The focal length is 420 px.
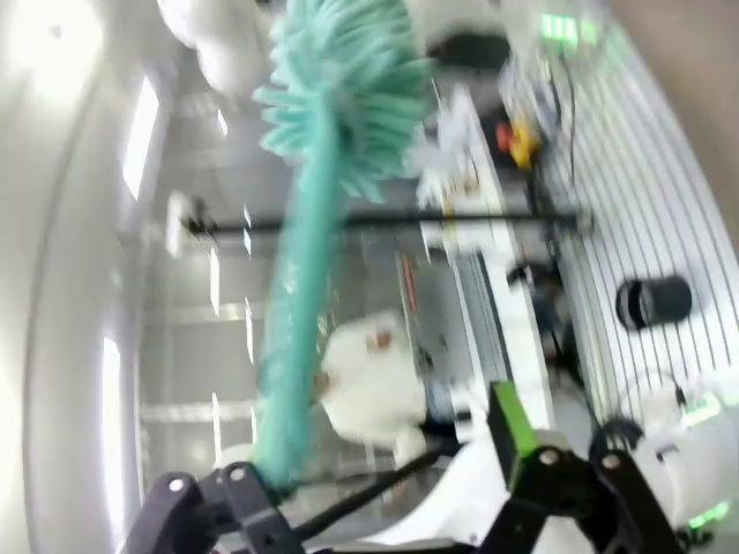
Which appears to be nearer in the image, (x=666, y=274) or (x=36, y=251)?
(x=666, y=274)

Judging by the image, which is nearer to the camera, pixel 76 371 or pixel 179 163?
pixel 76 371

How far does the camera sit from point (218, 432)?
2384 millimetres

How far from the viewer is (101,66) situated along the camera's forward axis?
6.571 ft

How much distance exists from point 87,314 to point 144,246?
80.3cm

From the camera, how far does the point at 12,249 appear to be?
136.2 centimetres

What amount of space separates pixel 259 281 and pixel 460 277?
77.92 inches

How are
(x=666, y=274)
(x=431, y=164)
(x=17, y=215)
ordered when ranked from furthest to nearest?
(x=17, y=215)
(x=431, y=164)
(x=666, y=274)

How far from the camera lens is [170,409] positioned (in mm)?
2388

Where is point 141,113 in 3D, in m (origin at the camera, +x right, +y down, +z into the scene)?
(-1.781, -1.344, 2.706)

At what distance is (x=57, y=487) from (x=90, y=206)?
162.5 cm

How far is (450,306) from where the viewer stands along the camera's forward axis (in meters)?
1.150

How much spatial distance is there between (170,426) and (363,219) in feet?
7.908

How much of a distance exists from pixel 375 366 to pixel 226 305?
1571mm

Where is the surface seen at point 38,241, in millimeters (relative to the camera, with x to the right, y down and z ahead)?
(-1630, -216, 1575)

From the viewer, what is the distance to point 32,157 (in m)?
1.474

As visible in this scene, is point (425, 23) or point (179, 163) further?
point (179, 163)

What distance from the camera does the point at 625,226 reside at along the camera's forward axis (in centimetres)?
60.5

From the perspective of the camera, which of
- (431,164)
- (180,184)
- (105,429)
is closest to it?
(431,164)

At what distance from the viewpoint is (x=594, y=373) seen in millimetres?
705

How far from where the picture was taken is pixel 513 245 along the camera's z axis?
0.823 metres

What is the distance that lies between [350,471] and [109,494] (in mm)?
1535

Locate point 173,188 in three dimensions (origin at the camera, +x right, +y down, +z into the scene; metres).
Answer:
(-1.494, -0.741, 2.869)
